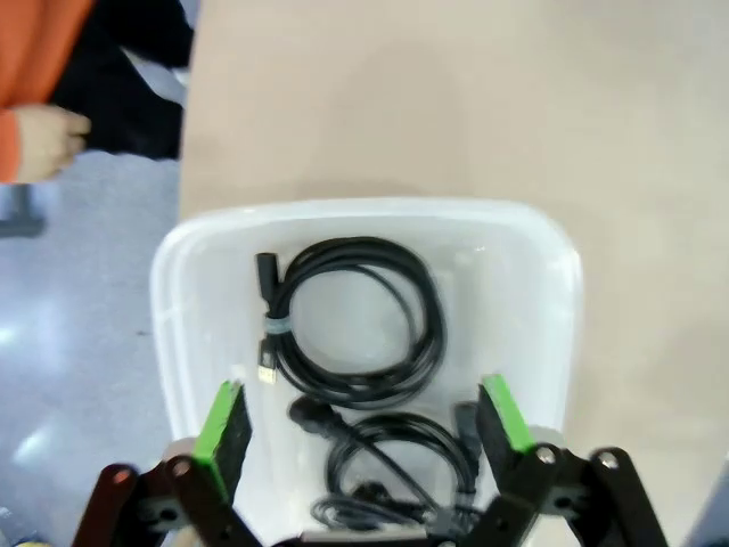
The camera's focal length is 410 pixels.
What's the front-to-back distance from the bin at pixel (354, 325) to the spot at (24, 308), relative to the camera in cm? No need to be exact. Don't use digits. Answer: One hundred nine centimetres.
Estimate depth: the spot at (320, 172). I need it in cm. No need to be exact. Don't use digits. Answer: Twenty-nine centimetres.
What's the distance from my viewpoint to the spot at (27, 150) in cm? No need to be exact. Don't use digits. Answer: Thirty-two centimetres.
Which has more distance from the camera: the spot at (391, 246) or the spot at (587, 421)? Answer: The spot at (587, 421).
i need the depth for the spot at (37, 194)
I need it in cm. No need to be exact. Don't use digits. Answer: One hundred twenty-seven centimetres.
